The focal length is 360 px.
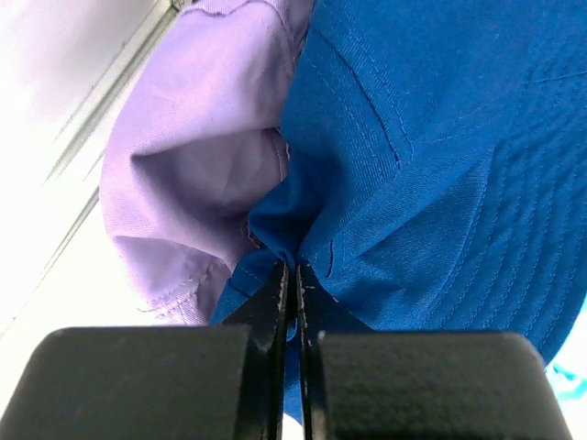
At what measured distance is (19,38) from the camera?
0.206m

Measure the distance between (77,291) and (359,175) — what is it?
0.215 meters

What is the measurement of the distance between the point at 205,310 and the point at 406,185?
105mm

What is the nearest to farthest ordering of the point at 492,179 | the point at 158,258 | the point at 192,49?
the point at 192,49, the point at 158,258, the point at 492,179

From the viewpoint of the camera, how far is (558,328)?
0.697 ft

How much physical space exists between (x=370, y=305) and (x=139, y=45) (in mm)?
252

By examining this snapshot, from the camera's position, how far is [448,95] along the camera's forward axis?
153 mm

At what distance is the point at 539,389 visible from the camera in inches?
1.21

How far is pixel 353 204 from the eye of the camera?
13.7cm

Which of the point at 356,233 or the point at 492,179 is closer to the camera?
the point at 356,233

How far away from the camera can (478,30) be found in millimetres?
157

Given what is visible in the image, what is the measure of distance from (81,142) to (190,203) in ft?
0.537

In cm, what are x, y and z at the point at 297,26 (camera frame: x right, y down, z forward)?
(0.0, -7.3, 13.1)

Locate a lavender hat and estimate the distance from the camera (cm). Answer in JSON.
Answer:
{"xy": [193, 164], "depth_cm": 13.8}

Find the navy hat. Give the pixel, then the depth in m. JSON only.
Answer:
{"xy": [430, 164], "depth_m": 0.158}

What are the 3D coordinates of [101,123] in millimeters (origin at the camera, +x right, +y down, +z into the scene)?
(-141, -72, 256)

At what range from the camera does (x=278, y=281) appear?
115 mm

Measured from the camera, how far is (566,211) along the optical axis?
8.31 inches

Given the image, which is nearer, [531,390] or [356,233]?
[531,390]
